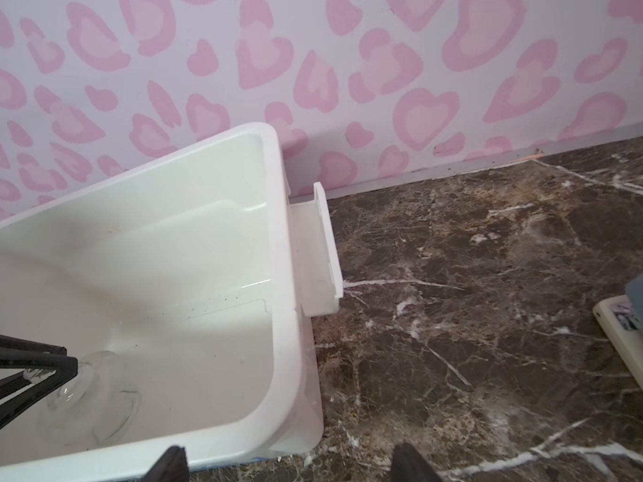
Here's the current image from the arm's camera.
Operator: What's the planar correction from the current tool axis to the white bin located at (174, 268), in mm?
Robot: left 121, then down 59
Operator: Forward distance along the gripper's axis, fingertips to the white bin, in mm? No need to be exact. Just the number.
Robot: 262
